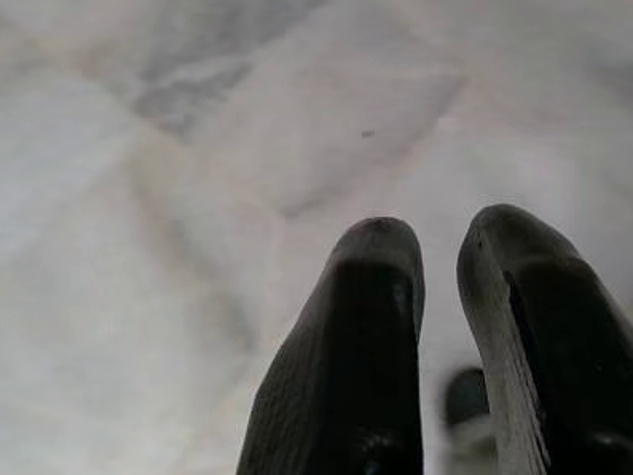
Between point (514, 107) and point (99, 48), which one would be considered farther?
point (99, 48)

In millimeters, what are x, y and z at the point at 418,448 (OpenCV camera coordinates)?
(11, 23, 71)

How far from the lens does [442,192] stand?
68.4 cm

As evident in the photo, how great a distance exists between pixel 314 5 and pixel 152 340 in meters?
0.420

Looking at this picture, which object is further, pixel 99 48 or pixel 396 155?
pixel 99 48

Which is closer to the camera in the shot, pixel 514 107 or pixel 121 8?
pixel 514 107

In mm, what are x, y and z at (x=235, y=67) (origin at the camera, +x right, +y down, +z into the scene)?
(-93, -196, 754)

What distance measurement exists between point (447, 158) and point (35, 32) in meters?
0.531

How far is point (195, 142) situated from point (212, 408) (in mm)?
292

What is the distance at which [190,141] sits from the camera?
75.3 cm

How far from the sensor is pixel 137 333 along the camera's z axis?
0.743m

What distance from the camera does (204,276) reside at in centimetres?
73.1

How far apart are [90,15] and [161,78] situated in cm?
13.3

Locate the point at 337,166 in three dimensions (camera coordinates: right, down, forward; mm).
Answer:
(24, -77, 709)

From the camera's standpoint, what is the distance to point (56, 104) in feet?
2.655

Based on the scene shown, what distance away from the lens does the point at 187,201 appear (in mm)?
745

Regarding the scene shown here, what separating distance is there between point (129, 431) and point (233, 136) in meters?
0.335

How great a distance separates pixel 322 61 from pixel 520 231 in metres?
0.679

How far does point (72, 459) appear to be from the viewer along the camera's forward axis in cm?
73.9

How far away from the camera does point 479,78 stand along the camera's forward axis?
0.704m

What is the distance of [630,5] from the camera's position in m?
0.730
